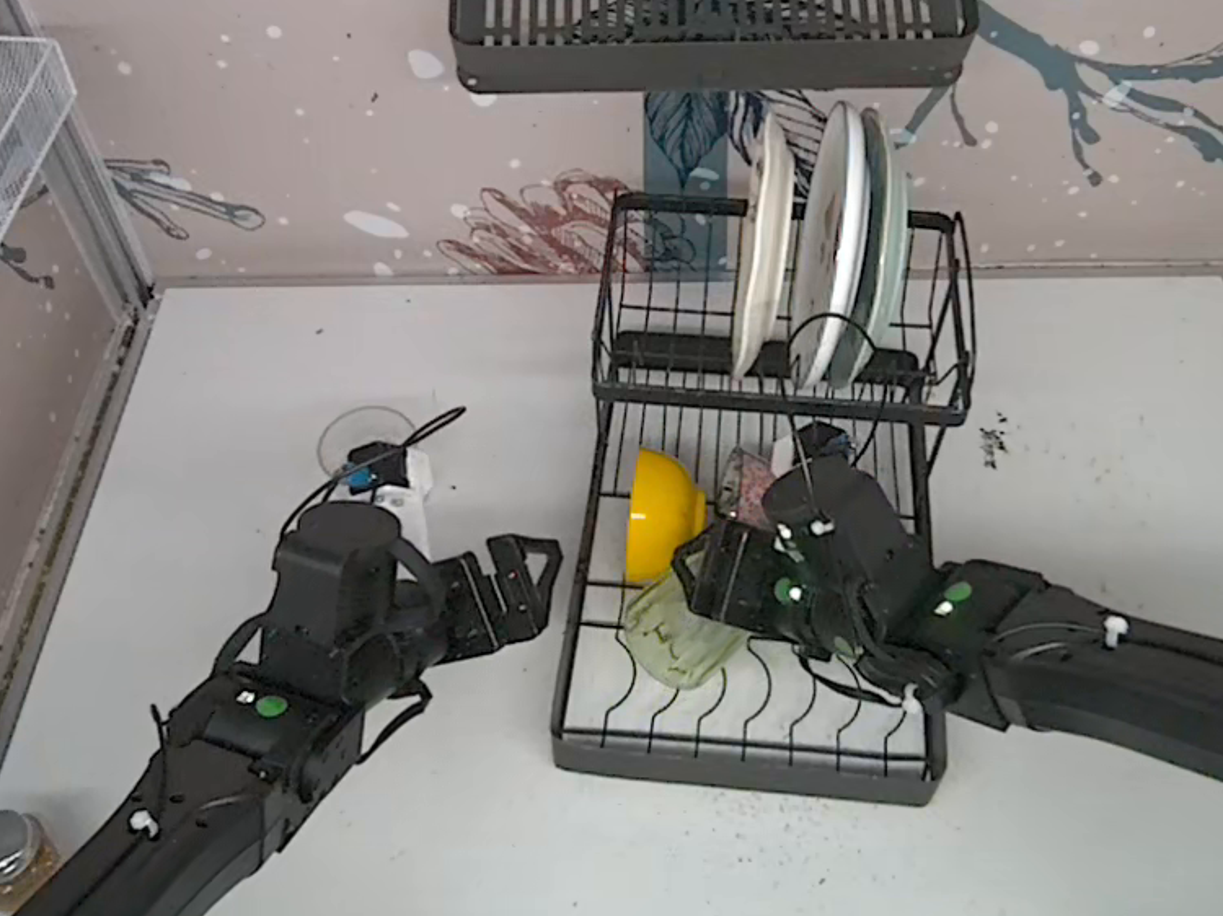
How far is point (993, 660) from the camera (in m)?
0.60
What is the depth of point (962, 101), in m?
1.13
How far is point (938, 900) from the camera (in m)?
0.84
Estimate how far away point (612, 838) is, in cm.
87.3
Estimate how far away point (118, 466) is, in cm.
110.0
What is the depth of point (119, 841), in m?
0.52
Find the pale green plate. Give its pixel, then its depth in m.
(887, 193), 0.754 m
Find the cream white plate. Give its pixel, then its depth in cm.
(765, 245), 75.8 cm
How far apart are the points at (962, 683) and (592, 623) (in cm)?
39.6
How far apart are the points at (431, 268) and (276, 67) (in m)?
0.27
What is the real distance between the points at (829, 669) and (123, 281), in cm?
82.3
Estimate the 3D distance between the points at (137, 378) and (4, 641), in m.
0.27
